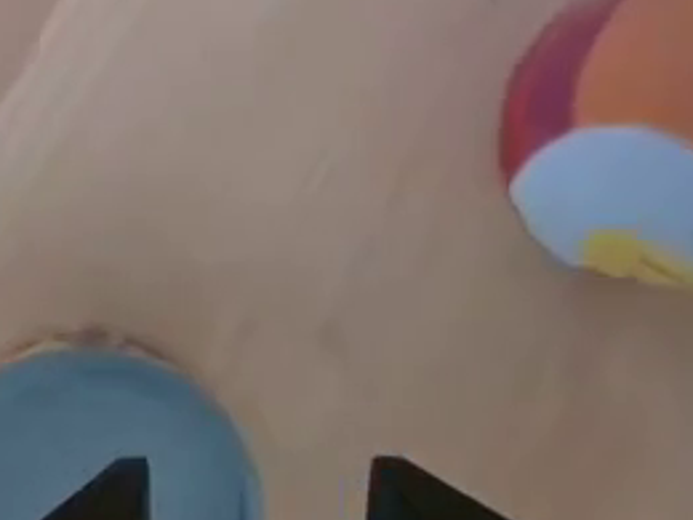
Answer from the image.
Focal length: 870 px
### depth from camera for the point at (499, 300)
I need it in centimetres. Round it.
about 20 centimetres

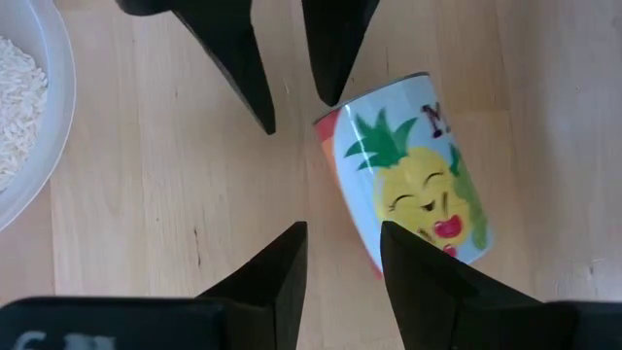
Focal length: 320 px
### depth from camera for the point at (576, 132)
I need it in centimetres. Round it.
about 22 centimetres

